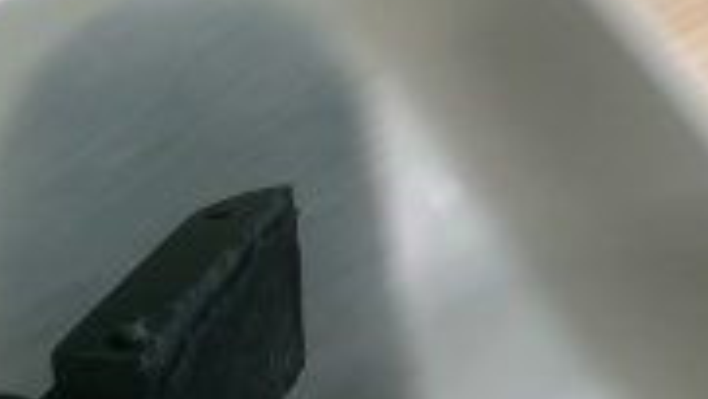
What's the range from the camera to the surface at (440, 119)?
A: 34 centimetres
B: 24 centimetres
B
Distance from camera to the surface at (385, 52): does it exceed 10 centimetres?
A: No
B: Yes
B
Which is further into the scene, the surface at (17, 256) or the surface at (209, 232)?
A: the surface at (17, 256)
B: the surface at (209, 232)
A
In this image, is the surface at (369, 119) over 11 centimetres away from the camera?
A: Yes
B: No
A
